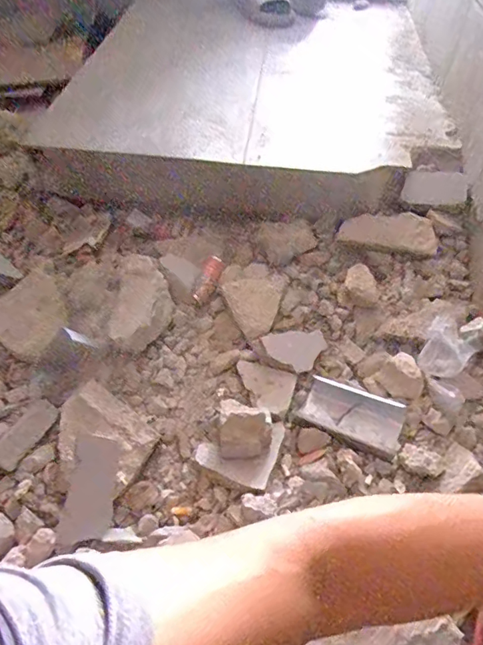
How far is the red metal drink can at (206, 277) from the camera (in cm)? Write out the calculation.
Edge pixels: (218, 257), (197, 304)
Actual size ≈ 9.1 cm
Size in the image = √((218 - 197)² + (304 - 257)²) = 51 px
Focal length ≈ 470 px
Distance = focal length · actual size / size in the image = 470 · 9.1 / 51 = 83.9 cm
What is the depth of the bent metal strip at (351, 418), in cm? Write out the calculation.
Edge pixels: (305, 395), (400, 434)
Actual size ≈ 15.0 cm
Size in the image = √((400 - 305)² + (434 - 395)²) = 103 px
Distance = focal length · actual size / size in the image = 470 · 15.0 / 103 = 68.4 cm
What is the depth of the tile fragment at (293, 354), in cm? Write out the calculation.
Edge pixels: (261, 344), (327, 344)
Actual size ≈ 10.2 cm
Size in the image = 327 - 261 = 66 px
Distance = focal length · actual size / size in the image = 470 · 10.2 / 66 = 72.6 cm
